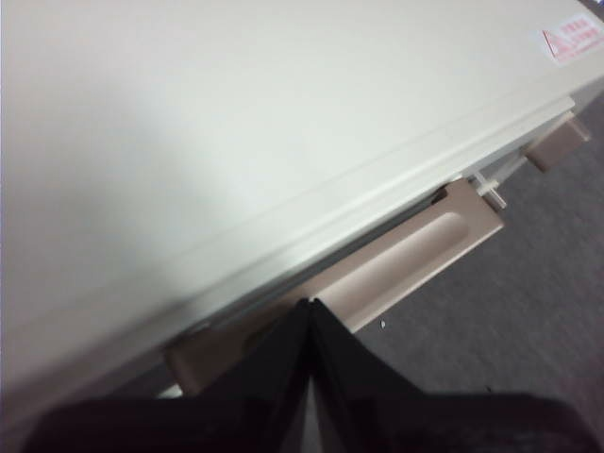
1. What's the camera depth reading for pixel (196,85)? Measure in mm.
142 millimeters
2. the camera and pixel (215,317) less than 92 millimeters apart?
no
3. How far is pixel (323,237) from where the picture was taken? Measure in mm.
133 millimeters
